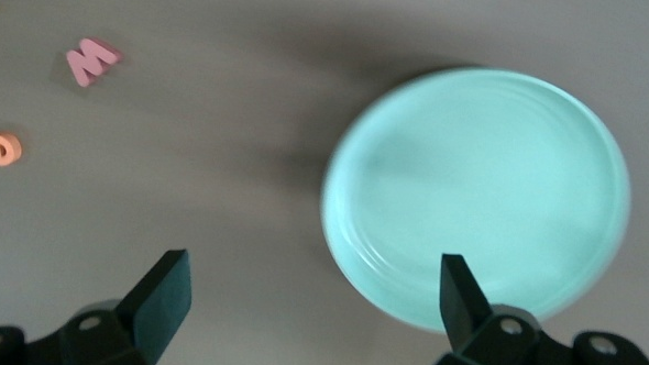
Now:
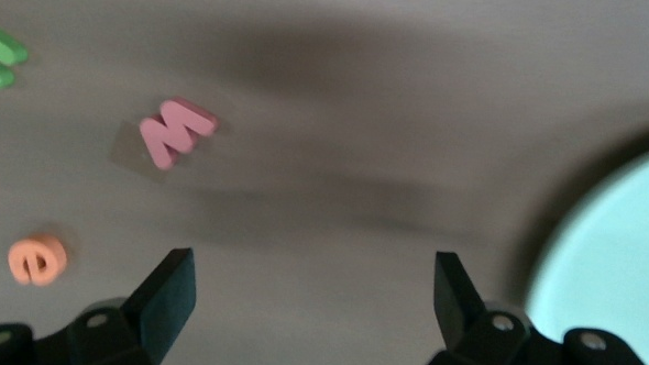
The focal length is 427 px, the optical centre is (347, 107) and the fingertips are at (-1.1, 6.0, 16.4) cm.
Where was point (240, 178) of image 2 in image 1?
[137, 97]
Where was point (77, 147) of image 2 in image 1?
[26, 69]
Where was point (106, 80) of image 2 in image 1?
[44, 22]
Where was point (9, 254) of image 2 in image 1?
out of view
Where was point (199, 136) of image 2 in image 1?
[107, 65]
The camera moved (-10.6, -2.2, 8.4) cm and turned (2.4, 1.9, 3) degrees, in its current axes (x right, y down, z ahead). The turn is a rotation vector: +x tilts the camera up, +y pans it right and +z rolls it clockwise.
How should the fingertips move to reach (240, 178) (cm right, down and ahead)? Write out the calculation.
In image 1: (137, 97)
Lens distortion: small
With the camera's turn undone = (137, 97) rotated by (-2.4, -1.9, -3) degrees = (119, 126)
Shift in x = 119 - 240 = -121 px
Pixels from centre = 119 - 347 = -228 px
Depth = (focal length × move right - pixels from centre × move ahead) / shift = (427 × (-10.6) - (-228) × 8.4) / (-121) = (-4526.2 - (-1915.2)) / (-121) = -2611 / (-121) = 21.6 cm
Right of the camera = (x - centre x) × depth / focal length = (240 - 347) × 21.6 / 427 = -5.4 cm
Down from the camera = (y - centre y) × depth / focal length = (178 - 107) × 21.6 / 427 = 3.6 cm
From the fingertips = (right, down, depth) - fingertips = (-5.4, 3.6, 21.6) - (-1.1, 6.0, 16.4) = (-4.3, -2.4, 5.2) cm
Between the fingers? no
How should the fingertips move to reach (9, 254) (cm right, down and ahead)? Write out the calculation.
In image 1: out of view, so can't triangulate
Depth by eye ≈ 21.7 cm
Right of the camera ≈ -17.4 cm
Down from the camera ≈ 7.6 cm
From the fingertips = (right, down, depth) - fingertips = (-17.4, 7.6, 21.7) - (-1.1, 6.0, 16.4) = (-16.3, 1.6, 5.3) cm
Between the fingers? no
